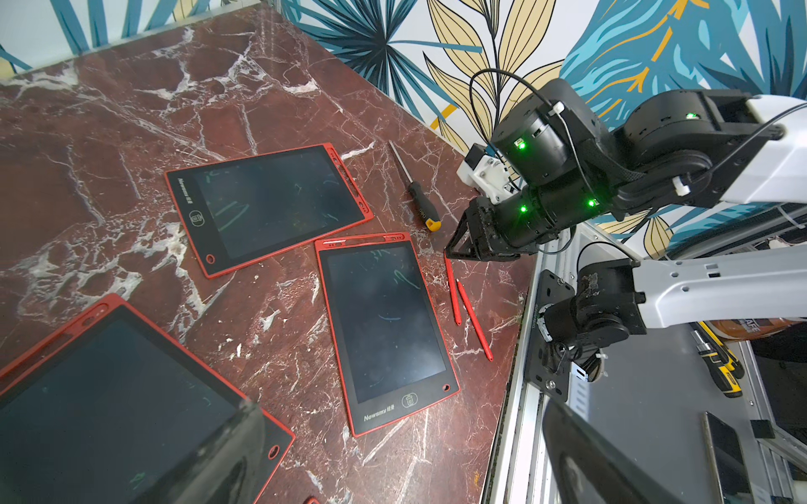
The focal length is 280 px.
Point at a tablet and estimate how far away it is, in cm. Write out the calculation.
Location: (256, 205)
Edge pixels: (184, 227), (345, 167)
Span in pixels = √((345 - 184)² + (227 - 167)²) = 172 px
Real span ≈ 22.5 cm
Depth = focal length · real span / span in pixels = 280 · 22.5 / 172 = 36.6 cm
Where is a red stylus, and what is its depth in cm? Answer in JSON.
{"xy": [466, 301], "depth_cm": 42.8}
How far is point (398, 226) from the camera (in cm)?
44.4
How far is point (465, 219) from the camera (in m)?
0.366
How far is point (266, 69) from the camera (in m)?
0.484
